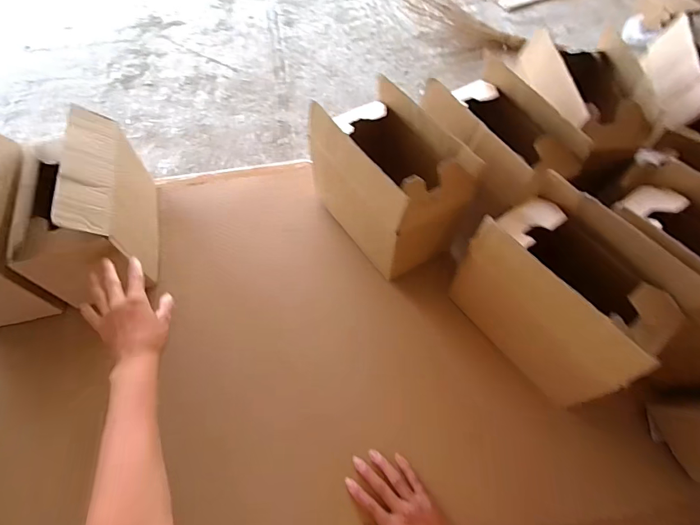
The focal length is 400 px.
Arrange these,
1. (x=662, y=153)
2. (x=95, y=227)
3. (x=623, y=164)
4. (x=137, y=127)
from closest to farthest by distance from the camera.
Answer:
(x=95, y=227), (x=662, y=153), (x=623, y=164), (x=137, y=127)

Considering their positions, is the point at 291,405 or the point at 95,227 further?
the point at 291,405

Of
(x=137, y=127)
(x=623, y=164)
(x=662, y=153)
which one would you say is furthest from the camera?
(x=137, y=127)

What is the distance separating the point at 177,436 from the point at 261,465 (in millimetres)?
155

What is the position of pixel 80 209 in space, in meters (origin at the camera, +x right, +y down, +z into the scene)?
(-0.359, -0.071, 0.527)

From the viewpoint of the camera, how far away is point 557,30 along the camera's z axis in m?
2.265

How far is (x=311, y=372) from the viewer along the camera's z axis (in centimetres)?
75.3

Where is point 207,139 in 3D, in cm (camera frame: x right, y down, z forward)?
(-67.6, -58.0, 187.4)

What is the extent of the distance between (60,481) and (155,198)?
47.2cm

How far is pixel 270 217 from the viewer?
28.81 inches

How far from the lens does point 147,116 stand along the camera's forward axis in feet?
6.254

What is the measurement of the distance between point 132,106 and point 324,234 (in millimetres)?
1728

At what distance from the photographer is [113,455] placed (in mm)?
381

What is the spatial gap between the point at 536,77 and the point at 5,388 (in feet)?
3.157

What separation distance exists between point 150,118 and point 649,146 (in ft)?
6.522

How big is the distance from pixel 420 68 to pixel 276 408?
1.936 m

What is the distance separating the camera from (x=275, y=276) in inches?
29.18

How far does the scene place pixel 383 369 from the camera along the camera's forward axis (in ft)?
2.498

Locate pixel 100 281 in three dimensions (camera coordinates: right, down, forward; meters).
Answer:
(-0.328, 0.025, 0.521)

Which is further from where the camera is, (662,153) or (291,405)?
(291,405)

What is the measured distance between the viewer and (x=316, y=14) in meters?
2.316

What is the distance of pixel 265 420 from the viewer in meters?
0.715

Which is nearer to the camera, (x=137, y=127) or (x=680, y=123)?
(x=680, y=123)
